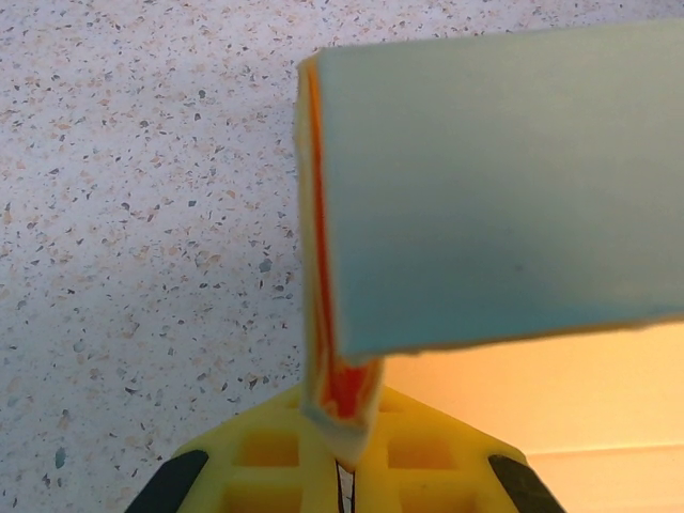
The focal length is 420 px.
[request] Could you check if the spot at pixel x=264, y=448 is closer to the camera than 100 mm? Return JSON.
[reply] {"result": true}
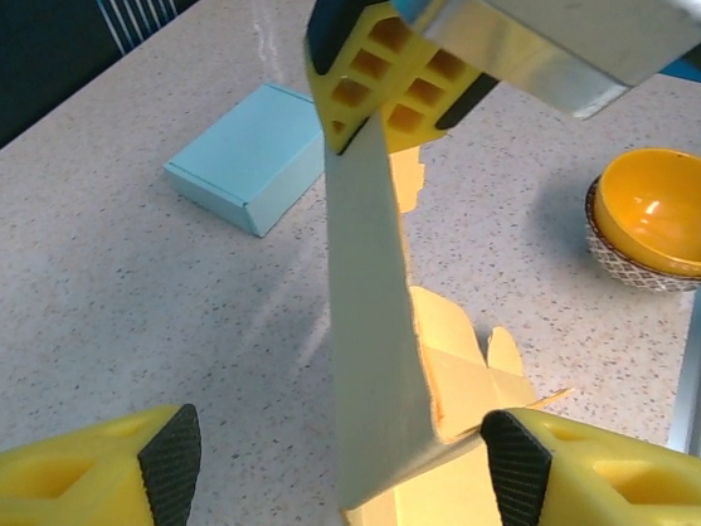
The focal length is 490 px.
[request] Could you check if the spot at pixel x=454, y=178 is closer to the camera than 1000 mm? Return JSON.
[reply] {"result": true}
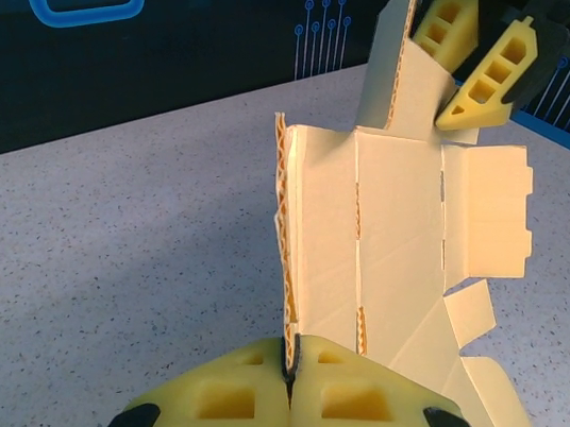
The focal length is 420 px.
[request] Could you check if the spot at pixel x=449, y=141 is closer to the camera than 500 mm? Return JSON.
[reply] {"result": true}
